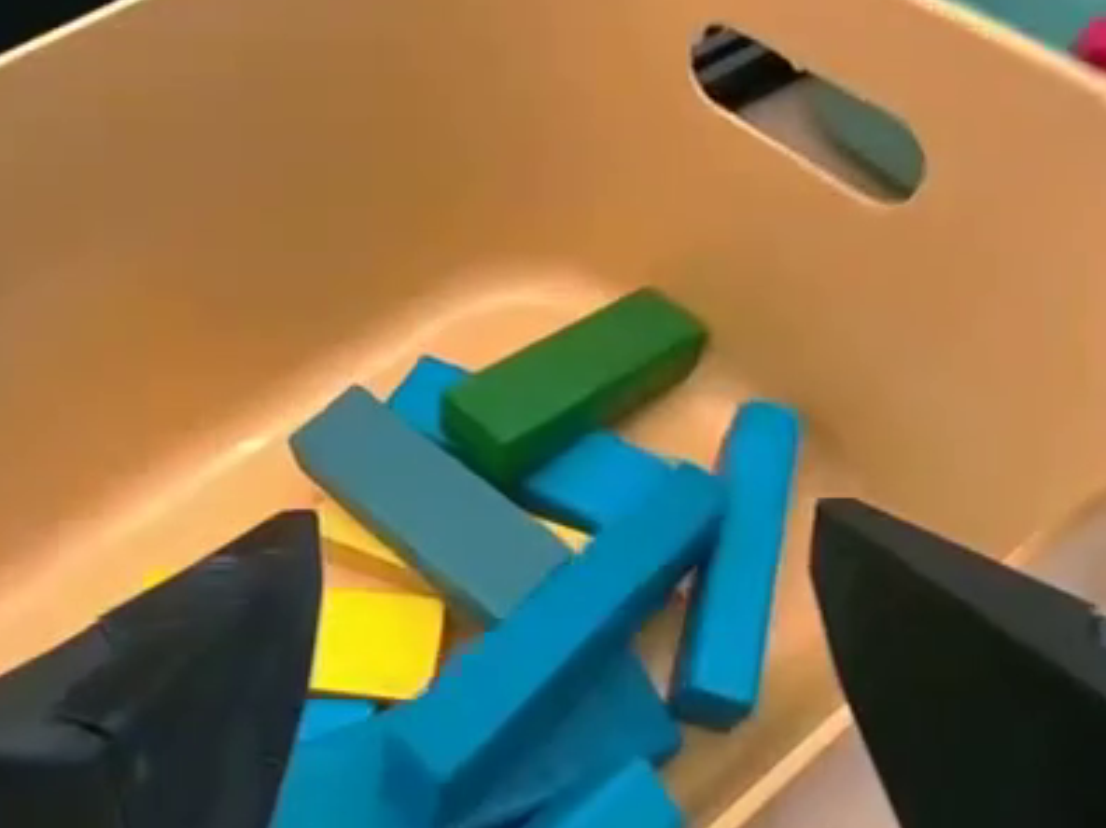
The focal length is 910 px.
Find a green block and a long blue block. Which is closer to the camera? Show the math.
Green block: at (583, 379), depth ≈ 23.5 cm
Long blue block: at (508, 681), depth ≈ 17.8 cm
Compare the depths: 17.8 < 23.5
Closer: long blue block
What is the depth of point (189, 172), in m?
0.21
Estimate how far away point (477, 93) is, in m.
0.23
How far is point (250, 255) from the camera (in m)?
0.23
